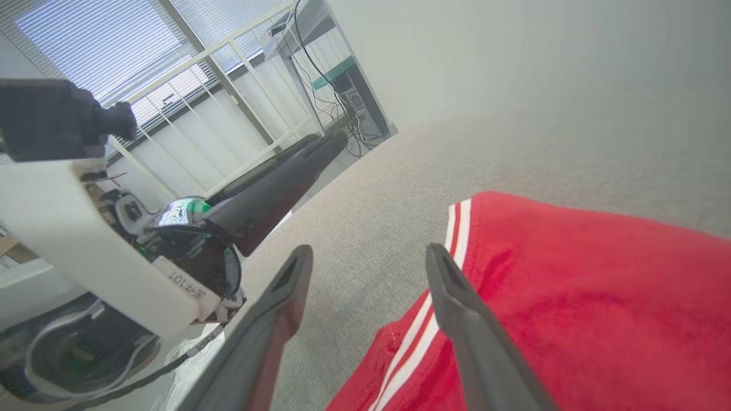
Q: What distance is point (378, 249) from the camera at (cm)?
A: Point (378, 249) sits about 28 cm away.
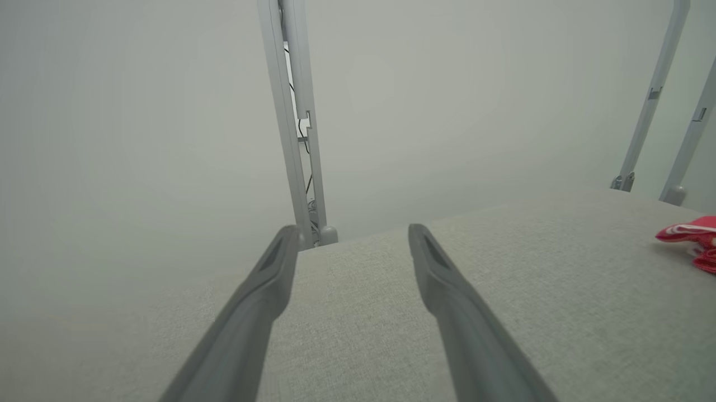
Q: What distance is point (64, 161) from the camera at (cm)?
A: Point (64, 161) sits about 43 cm away.
